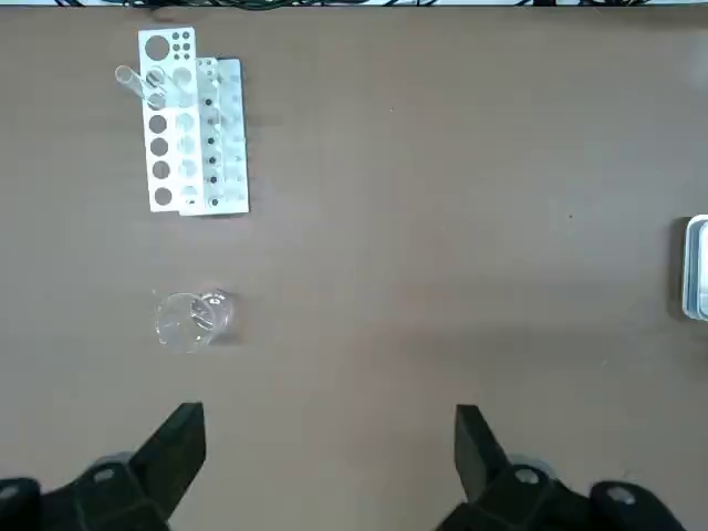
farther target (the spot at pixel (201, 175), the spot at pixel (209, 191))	the spot at pixel (209, 191)
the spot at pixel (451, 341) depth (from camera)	63.6 cm
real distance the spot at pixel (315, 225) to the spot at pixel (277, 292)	11.5 cm
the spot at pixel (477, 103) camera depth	61.5 cm
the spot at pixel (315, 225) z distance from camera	63.0 cm
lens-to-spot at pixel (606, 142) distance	61.5 cm
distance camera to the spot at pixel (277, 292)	63.7 cm
